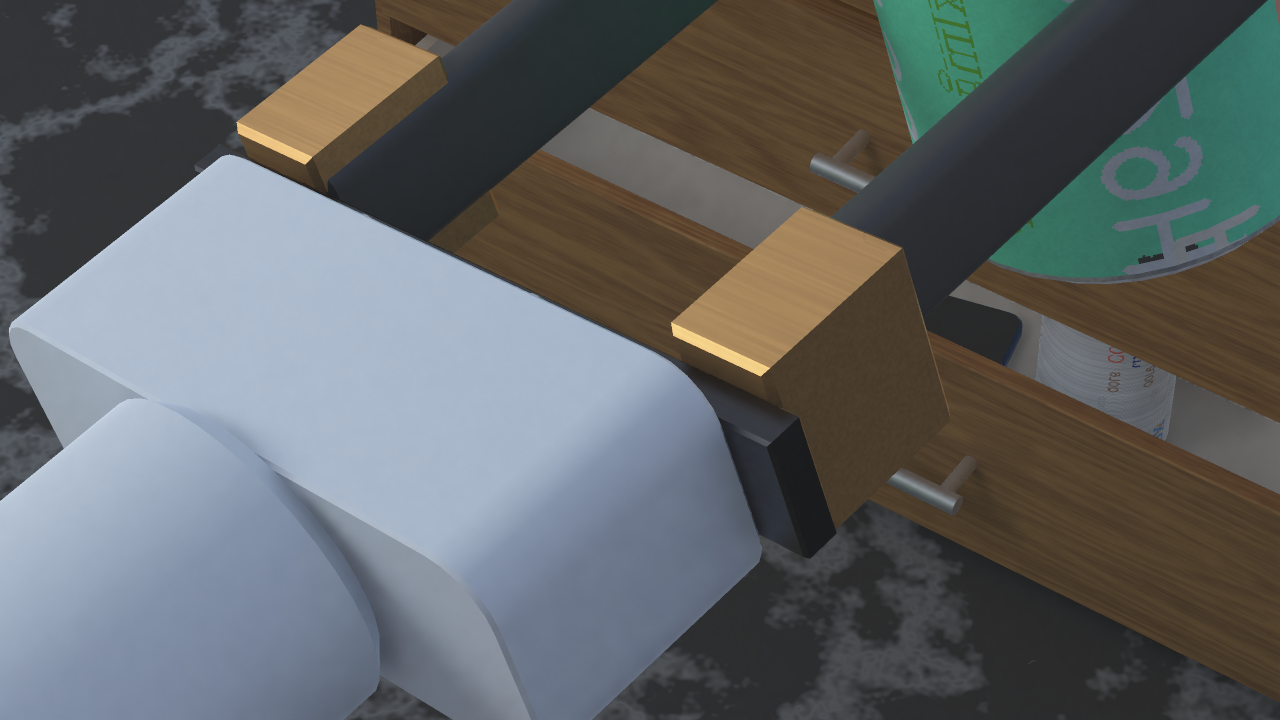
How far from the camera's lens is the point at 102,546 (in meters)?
0.404

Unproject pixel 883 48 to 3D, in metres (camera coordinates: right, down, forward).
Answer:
(0.119, -0.152, 1.650)

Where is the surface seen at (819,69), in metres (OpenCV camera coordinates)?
(0.090, -0.145, 1.687)

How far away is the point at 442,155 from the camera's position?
18.97 inches

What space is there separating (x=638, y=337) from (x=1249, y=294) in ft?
1.236

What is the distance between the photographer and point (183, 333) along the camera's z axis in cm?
43.8

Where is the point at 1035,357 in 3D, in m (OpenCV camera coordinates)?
(0.220, -0.001, 1.882)

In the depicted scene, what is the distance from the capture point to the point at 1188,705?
1.726m

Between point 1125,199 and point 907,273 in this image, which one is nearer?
point 907,273

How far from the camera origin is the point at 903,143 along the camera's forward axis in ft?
5.524

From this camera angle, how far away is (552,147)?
2.008 meters

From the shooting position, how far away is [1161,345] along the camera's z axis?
1.663 meters

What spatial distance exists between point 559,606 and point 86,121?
1689 mm

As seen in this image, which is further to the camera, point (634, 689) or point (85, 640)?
point (634, 689)

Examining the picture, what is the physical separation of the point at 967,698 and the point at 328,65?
1.285 m

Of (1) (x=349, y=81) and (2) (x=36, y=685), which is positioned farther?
(1) (x=349, y=81)

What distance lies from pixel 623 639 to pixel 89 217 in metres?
1.616

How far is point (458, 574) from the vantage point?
39.2cm

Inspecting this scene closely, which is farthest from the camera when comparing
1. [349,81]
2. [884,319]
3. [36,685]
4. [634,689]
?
[634,689]

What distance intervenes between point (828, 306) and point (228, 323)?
0.262ft

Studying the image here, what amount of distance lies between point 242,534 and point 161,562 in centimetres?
1.0

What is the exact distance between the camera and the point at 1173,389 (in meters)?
1.805

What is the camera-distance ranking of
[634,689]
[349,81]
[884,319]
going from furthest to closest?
[634,689]
[349,81]
[884,319]
